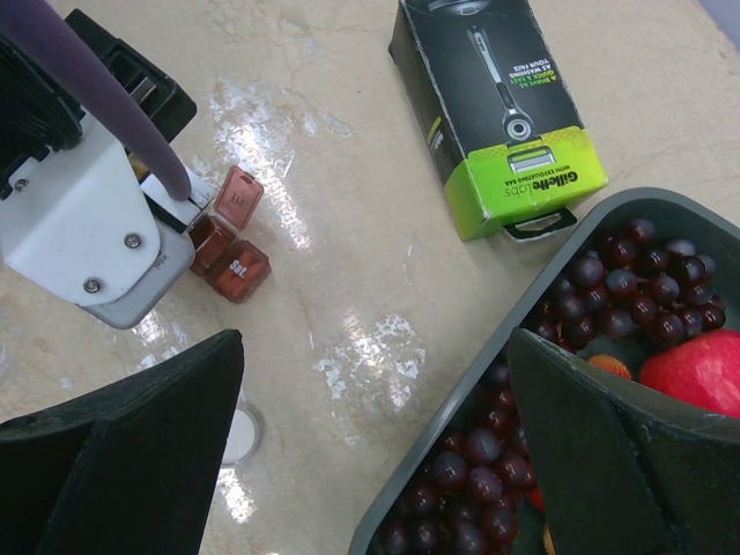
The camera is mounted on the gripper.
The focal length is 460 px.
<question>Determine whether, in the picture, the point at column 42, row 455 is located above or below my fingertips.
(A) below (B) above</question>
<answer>A</answer>
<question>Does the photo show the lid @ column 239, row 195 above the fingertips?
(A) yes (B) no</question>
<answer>A</answer>
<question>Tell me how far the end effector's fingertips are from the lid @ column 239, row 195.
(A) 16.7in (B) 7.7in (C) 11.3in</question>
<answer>B</answer>
